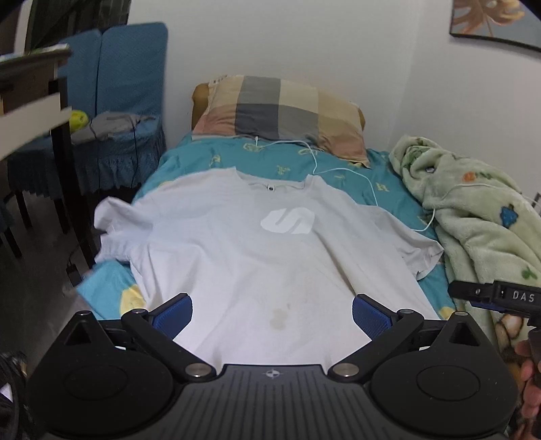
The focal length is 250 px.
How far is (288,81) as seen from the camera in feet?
3.192

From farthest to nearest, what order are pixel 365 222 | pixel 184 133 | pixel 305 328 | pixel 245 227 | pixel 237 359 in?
pixel 184 133
pixel 365 222
pixel 245 227
pixel 305 328
pixel 237 359

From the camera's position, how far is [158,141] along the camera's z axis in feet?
3.227

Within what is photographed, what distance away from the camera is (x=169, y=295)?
0.928 ft

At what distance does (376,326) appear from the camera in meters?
0.107

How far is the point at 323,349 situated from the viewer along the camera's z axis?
26.0 centimetres

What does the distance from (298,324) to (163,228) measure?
265 mm

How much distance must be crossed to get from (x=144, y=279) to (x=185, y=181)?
0.294m

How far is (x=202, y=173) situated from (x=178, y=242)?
9.35 inches

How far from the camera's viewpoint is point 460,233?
436 millimetres

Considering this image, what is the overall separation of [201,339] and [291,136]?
2.780 feet

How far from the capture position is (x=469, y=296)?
0.188 metres

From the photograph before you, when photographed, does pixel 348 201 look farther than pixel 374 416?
Yes

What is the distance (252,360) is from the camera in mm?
245

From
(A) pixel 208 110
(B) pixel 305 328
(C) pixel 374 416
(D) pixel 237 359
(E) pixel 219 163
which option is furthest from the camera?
(A) pixel 208 110

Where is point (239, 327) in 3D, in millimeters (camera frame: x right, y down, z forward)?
(-38, 108, 279)

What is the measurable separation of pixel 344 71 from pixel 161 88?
3.088 ft

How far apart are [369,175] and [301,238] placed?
0.536 meters

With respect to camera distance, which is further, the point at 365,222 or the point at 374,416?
the point at 365,222

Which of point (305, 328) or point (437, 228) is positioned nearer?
point (305, 328)

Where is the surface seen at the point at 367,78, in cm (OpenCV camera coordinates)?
(50.8, -84.4, 110.0)

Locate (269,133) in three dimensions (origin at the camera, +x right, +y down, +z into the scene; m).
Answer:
(-0.012, -0.387, 0.911)

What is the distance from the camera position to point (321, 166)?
0.781 metres
